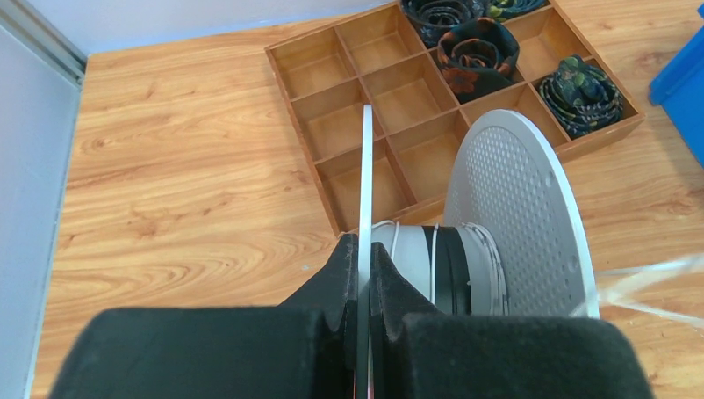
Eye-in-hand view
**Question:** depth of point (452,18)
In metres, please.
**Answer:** around 0.461 m

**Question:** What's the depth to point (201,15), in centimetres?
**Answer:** around 51.7 cm

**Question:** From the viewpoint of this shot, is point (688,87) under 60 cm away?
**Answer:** yes

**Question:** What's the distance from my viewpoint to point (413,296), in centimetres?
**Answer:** around 8.8 cm

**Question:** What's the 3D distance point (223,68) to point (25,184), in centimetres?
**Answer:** around 27.4 cm

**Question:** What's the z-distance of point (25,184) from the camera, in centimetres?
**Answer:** around 46.3 cm

